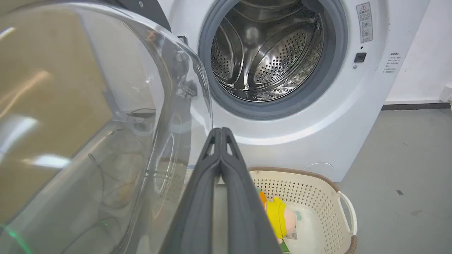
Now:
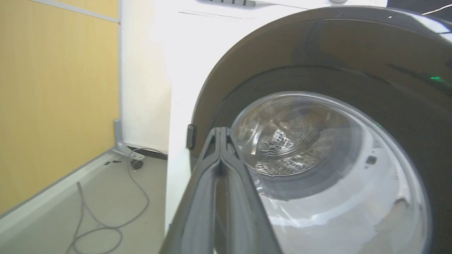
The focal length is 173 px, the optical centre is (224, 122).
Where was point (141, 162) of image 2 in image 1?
[142, 124]
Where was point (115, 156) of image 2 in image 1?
[117, 125]
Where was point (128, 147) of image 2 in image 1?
[127, 114]
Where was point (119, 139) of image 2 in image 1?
[115, 109]
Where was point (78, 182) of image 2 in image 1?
[90, 154]
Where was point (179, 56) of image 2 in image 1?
out of view
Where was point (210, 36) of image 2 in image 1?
out of view
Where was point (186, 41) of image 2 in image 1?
out of view
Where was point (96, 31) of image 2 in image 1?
out of view
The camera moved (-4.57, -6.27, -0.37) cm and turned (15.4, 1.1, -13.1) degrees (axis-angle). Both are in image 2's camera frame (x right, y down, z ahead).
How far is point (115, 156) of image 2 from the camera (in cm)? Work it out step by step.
Match in image 1: (117, 125)
Lens distortion: small
With the camera's turn undone = (117, 125) rotated by (-15.4, -1.1, 13.1) degrees = (107, 147)
Shift in y = 147 − 156 = -9 px, too small to triangulate
Estimated depth ≈ 106.7 cm
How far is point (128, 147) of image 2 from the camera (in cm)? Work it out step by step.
Match in image 1: (127, 114)
Lens distortion: small
With the camera's turn undone = (127, 114) rotated by (-15.4, -1.1, 13.1) degrees = (121, 138)
Shift in y = 138 − 147 = -9 px, too small to triangulate
Estimated depth ≈ 110.6 cm
